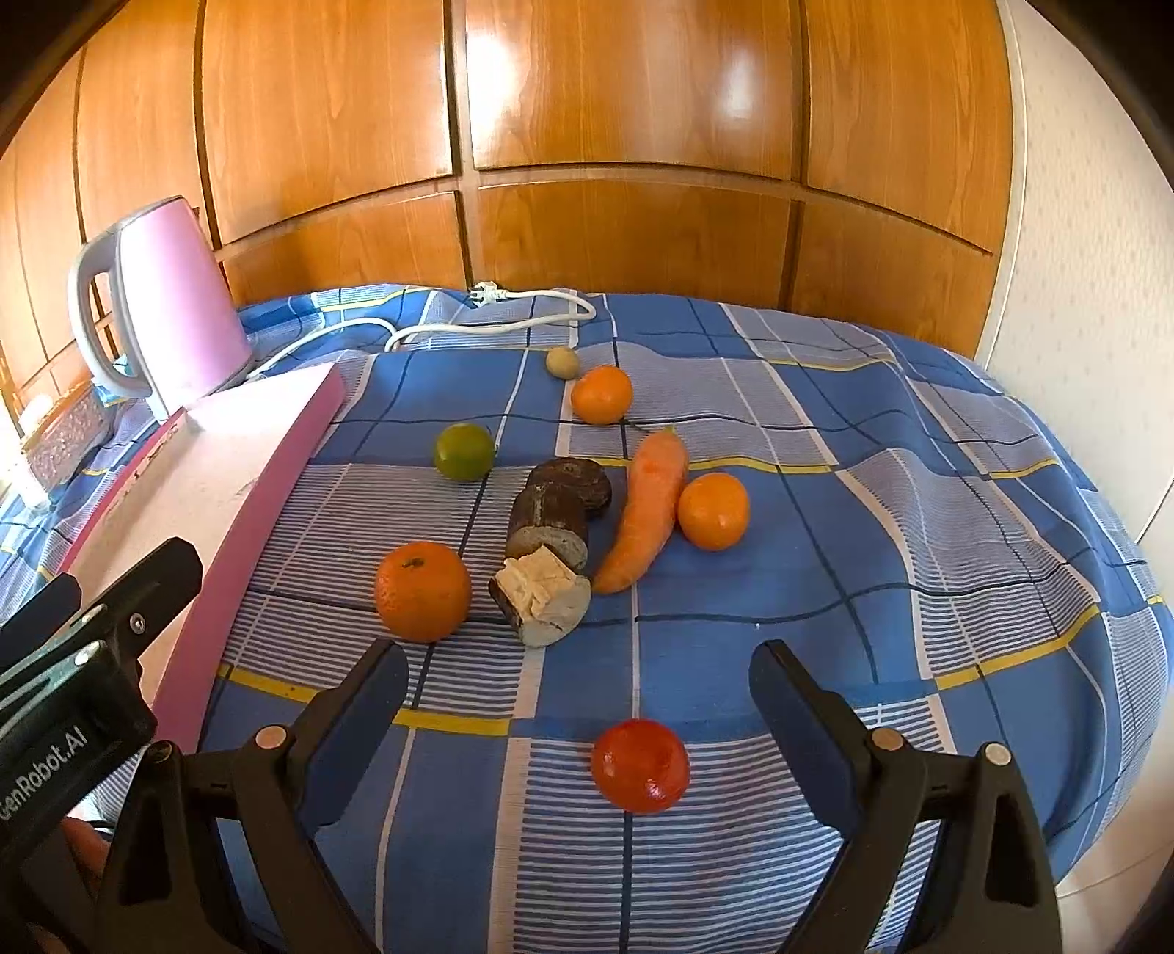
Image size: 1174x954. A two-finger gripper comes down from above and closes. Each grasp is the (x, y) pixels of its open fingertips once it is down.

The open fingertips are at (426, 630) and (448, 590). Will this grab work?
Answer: No

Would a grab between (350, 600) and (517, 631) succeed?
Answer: No

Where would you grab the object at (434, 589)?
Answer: [[407, 682], [455, 545]]

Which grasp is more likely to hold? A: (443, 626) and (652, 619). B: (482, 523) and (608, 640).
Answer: B

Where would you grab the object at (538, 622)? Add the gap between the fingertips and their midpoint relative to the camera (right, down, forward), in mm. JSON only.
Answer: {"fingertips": [[500, 519], [591, 636]], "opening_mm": 76, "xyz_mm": [-16, 25, 185]}

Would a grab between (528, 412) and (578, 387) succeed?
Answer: No

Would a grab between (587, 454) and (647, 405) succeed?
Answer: No

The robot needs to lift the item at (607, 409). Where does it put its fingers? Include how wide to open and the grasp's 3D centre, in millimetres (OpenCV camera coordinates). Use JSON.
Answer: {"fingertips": [[568, 390], [638, 421]], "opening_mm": 62, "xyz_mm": [15, -70, 289]}

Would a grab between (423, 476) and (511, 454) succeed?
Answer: Yes

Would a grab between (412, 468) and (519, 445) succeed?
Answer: Yes

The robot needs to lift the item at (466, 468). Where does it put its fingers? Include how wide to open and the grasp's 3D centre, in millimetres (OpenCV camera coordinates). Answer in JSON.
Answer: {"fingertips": [[421, 476], [507, 446]], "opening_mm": 52, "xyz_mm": [-64, -28, 247]}

